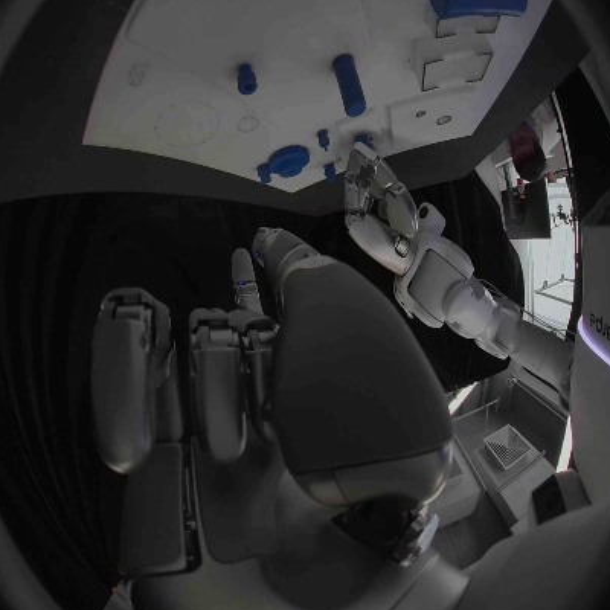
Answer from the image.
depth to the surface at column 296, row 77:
11.8 centimeters
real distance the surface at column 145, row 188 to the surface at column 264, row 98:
21.6 centimeters
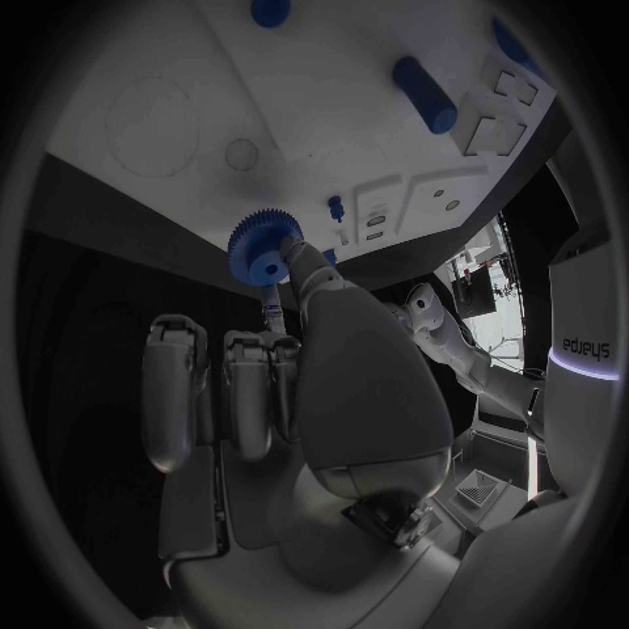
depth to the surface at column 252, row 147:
9.7 centimeters
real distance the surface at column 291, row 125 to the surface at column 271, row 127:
1.3 centimeters
